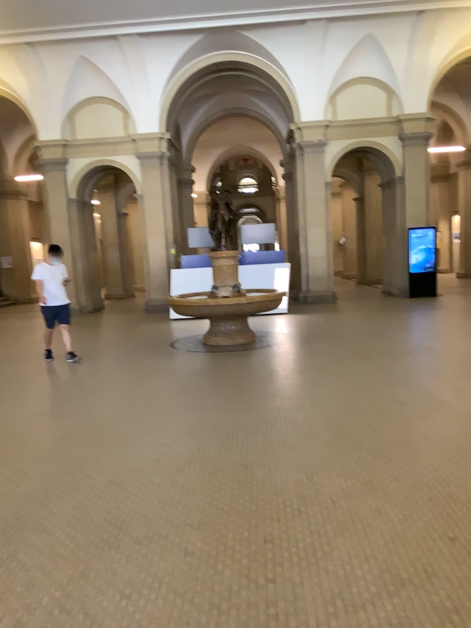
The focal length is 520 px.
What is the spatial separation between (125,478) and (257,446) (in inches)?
39.0

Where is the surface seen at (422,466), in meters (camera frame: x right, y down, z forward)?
(1.19, 0.99, 3.36)

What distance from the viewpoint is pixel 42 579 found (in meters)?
2.42

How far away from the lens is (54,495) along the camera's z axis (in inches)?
129

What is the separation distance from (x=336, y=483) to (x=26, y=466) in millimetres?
2192

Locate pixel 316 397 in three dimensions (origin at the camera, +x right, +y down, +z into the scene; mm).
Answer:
(758, 808, 4949)

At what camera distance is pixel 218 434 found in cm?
416

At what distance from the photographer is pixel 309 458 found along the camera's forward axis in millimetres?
3592

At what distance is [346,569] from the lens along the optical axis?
92.4 inches

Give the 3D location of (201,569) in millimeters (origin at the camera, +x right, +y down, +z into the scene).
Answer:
(-163, 1185, 2408)

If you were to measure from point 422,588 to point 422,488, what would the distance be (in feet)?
3.04

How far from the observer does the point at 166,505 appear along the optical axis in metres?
3.04

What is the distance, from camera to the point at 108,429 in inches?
173

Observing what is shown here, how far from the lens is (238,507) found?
2963 millimetres

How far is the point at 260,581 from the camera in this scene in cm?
230
